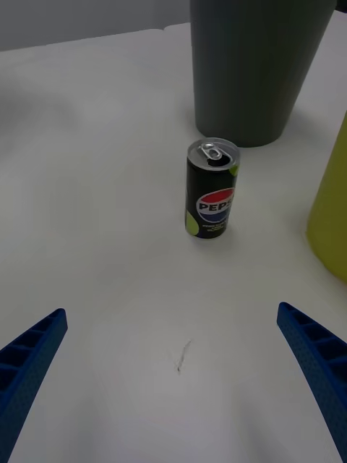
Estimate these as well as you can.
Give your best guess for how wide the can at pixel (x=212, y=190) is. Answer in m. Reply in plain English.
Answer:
The can at pixel (x=212, y=190) is approximately 0.05 m in width.
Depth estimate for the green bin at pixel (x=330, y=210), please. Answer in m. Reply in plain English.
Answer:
The green bin at pixel (x=330, y=210) sits 0.28 m from the camera.
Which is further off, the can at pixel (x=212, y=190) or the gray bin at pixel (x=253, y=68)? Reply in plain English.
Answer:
Comparing how far the can at pixel (x=212, y=190) and the gray bin at pixel (x=253, y=68) are from the camera, the farther is the gray bin.
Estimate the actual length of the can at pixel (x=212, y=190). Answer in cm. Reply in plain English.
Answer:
The longest measurement of the can at pixel (x=212, y=190) is around 11 cm.
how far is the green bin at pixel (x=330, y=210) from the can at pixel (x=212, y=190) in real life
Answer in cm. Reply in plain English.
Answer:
The straight-line distance between the can at pixel (x=212, y=190) and the green bin at pixel (x=330, y=210) is 12 cm.
